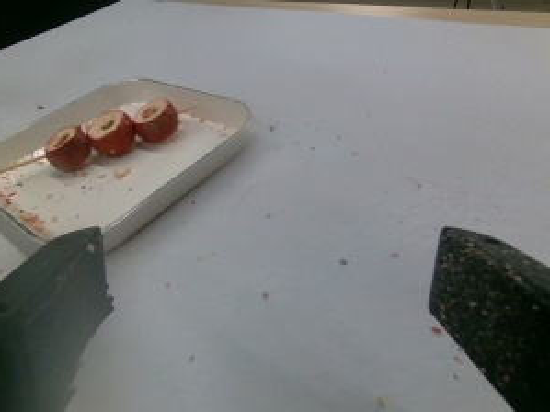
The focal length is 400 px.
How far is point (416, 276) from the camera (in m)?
0.16
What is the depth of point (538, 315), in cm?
6.8
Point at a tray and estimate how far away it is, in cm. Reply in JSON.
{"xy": [113, 195], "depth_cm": 23.0}
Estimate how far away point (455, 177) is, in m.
0.20
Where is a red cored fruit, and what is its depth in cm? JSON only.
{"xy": [111, 131], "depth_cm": 24.6}
